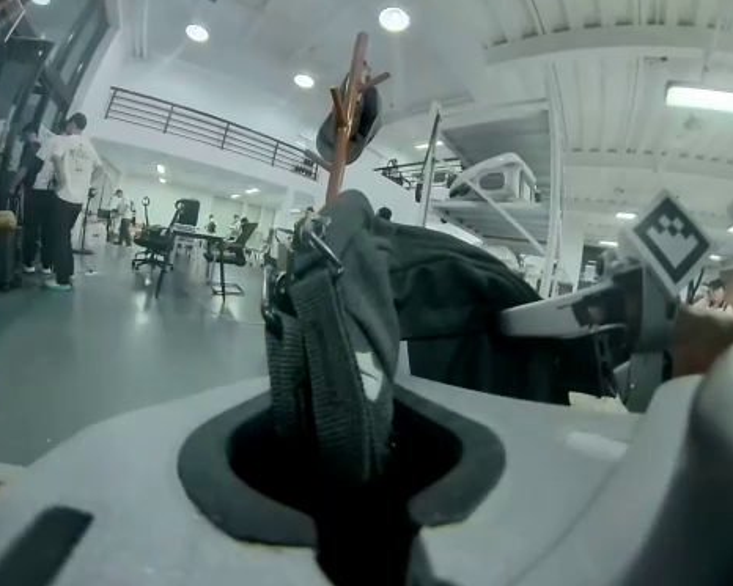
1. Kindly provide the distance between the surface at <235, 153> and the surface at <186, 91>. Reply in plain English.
The vector from the surface at <235, 153> to the surface at <186, 91> has a length of 1.90 m.
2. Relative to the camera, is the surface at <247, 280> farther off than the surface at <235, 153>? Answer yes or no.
No
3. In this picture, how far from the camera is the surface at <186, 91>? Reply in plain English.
In this image, the depth of the surface at <186, 91> is roughly 3.18 m.
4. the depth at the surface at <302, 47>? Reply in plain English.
The picture puts the surface at <302, 47> at a depth of 3.32 m.
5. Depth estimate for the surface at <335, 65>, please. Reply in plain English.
The surface at <335, 65> sits 3.87 m from the camera.
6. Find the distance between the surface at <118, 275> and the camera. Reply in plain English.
Along the camera's viewing axis, the surface at <118, 275> is 2.12 m out.
